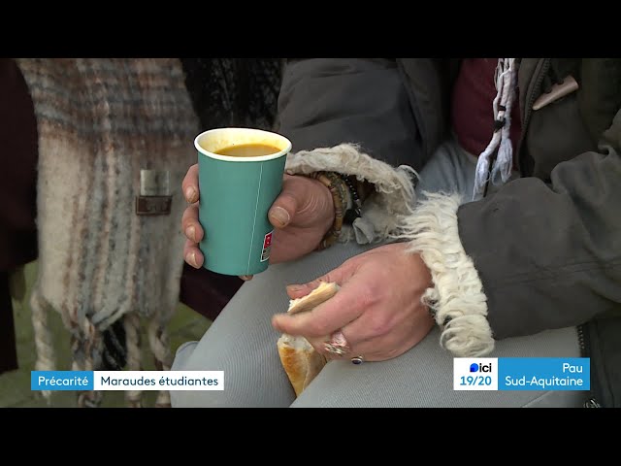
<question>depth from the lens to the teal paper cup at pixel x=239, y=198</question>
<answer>61 centimeters.</answer>
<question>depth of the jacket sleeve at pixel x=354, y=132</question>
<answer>71 centimeters.</answer>
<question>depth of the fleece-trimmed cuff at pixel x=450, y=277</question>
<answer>60 centimeters.</answer>
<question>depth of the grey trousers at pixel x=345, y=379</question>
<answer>65 centimeters.</answer>
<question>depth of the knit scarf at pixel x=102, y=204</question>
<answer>79 centimeters.</answer>
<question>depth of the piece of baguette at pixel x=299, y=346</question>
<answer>69 centimeters.</answer>
